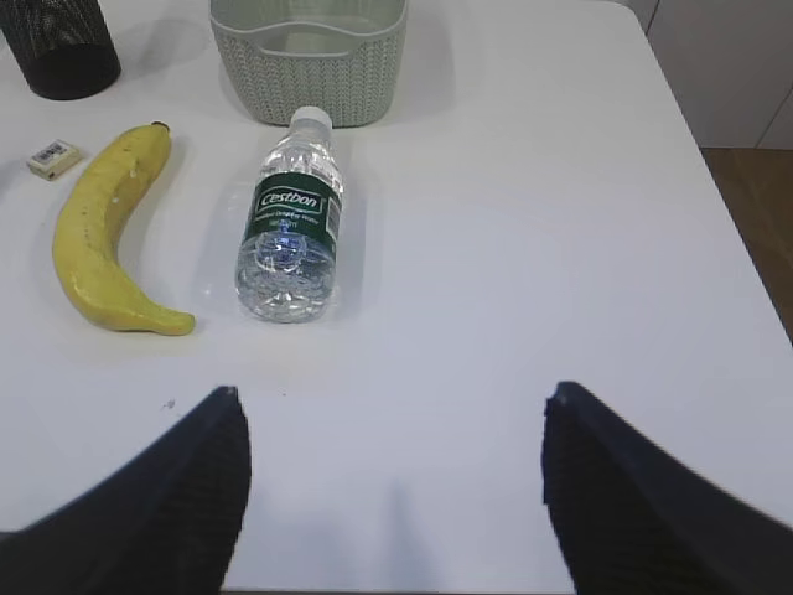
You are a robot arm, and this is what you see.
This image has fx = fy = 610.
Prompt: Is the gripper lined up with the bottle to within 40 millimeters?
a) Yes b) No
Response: b) No

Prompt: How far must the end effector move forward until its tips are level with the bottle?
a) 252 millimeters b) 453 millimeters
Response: a) 252 millimeters

